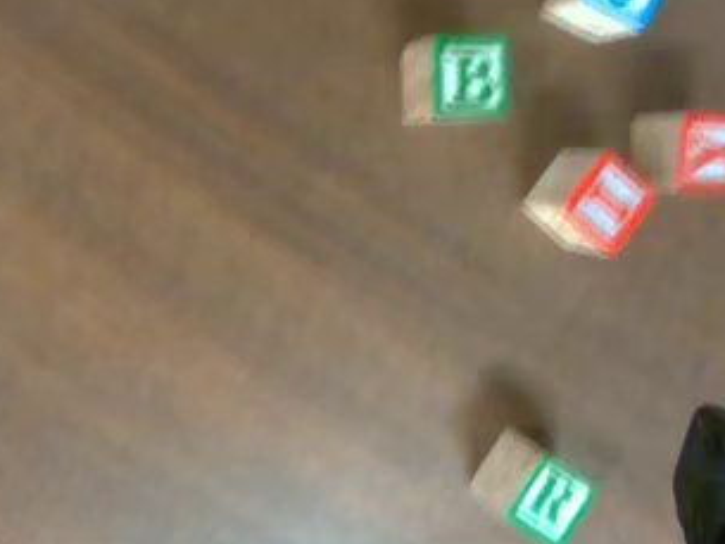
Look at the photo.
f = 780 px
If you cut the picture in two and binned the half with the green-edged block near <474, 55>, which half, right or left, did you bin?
right

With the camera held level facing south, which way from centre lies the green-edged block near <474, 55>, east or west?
west

